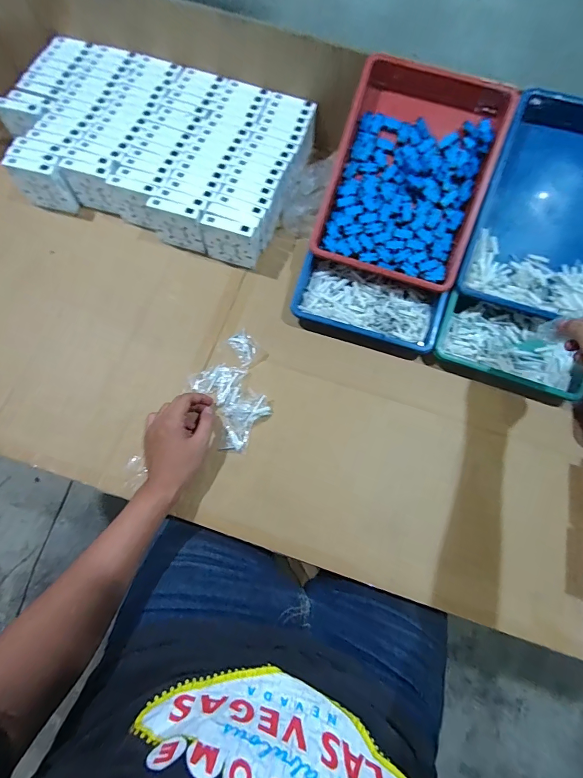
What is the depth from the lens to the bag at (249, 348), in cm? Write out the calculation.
Edge pixels: (236, 333), (256, 365)
Real size parallel to the image plane: about 6.1 cm
Apparent size = sqrt((256 - 236)^2 + (365 - 333)^2) = 38 px
Focal length: about 370 px
Depth = focal length * real size / apparent size = 370 * 6.1 / 38 = 59.4 cm
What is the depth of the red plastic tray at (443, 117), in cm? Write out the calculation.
Edge pixels: (444, 70), (379, 276)
Real size parallel to the image plane: about 34.3 cm
Apparent size = sqrt((444 - 379)^2 + (276 - 70)^2) = 216 px
Depth = focal length * real size / apparent size = 370 * 34.3 / 216 = 58.8 cm
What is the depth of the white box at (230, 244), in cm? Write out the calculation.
Edge pixels: (201, 233), (260, 251)
Real size parallel to the image plane: about 10.4 cm
Apparent size = sqrt((260 - 201)^2 + (251 - 233)^2) = 62 px
Depth = focal length * real size / apparent size = 370 * 10.4 / 62 = 62.1 cm
